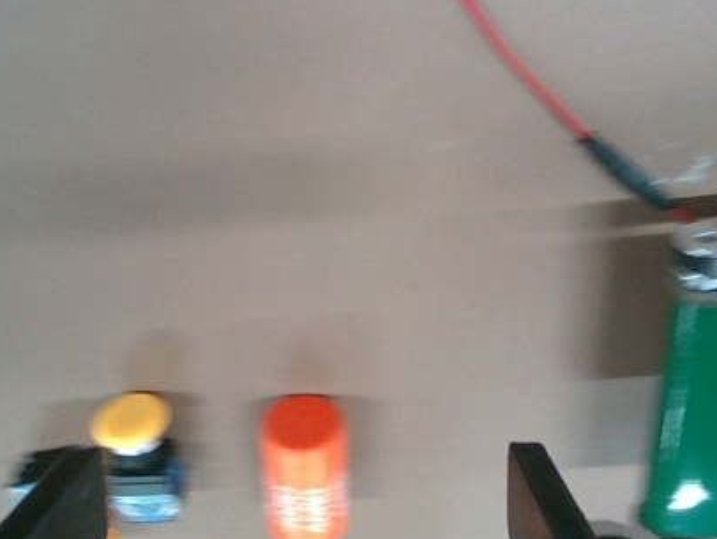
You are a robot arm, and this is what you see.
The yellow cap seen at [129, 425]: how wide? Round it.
Roughly 2 in
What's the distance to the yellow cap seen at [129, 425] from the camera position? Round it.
Roughly 15 in
